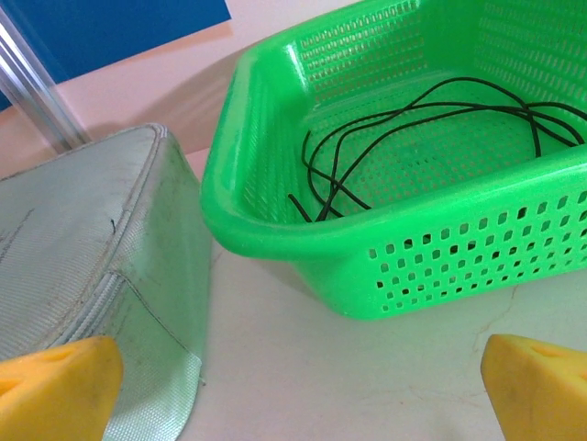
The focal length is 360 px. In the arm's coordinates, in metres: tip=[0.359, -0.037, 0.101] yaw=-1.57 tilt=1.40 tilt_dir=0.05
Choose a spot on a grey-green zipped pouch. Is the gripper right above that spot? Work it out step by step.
Grey-green zipped pouch: pixel (83, 266)
Going straight down, the gripper lands: below the image
Offset right in the image ≈ -0.105 m
Offset up in the image ≈ 0.067 m
Image right, in the arm's axes = (cos(yaw), sin(yaw)) = (cos(-1.57), sin(-1.57)) = (0.001, -1.000)
Image up, in the arm's axes = (-sin(yaw), cos(yaw)) = (1.000, 0.001)
Move = offset right × image right + offset up × image up = -0.105 × (0.001, -1.000) + 0.067 × (1.000, 0.001) = (0.067, 0.105) m
New position = tip + move = (0.359, -0.037) + (0.067, 0.105) = (0.426, 0.068) m
Distance to move = √(0.067² + 0.105²) = 0.125 m
Lined up (within 0.02 m)? 0.125 ≥ 0.02, so no
